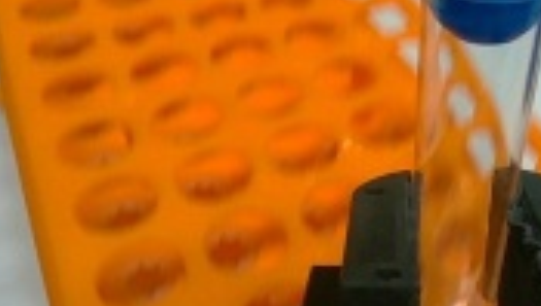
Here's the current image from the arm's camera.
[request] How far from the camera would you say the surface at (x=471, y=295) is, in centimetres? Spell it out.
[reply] Eight centimetres.
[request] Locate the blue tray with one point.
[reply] No blue tray visible.
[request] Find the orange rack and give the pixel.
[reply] (x=125, y=146)
